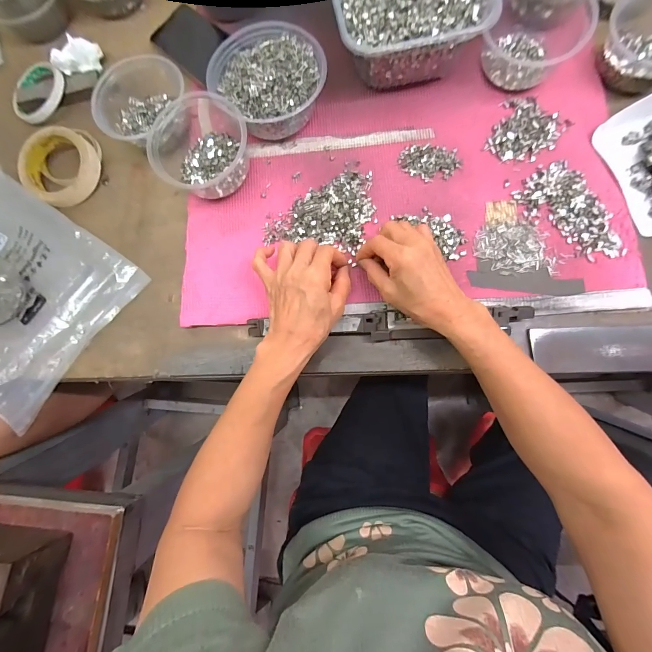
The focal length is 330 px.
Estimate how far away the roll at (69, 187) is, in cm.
44.1
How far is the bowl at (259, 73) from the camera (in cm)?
40.9
